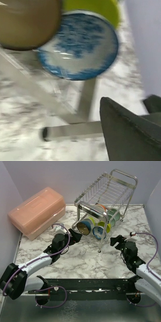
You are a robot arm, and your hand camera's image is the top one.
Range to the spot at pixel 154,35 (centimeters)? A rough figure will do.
76 cm
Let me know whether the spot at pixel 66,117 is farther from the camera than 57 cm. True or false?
False
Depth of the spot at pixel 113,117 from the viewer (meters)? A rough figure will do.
0.12 m
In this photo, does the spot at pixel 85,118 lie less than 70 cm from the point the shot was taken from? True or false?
True
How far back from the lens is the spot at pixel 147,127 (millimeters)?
99 mm
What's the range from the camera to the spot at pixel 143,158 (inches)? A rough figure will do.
3 in
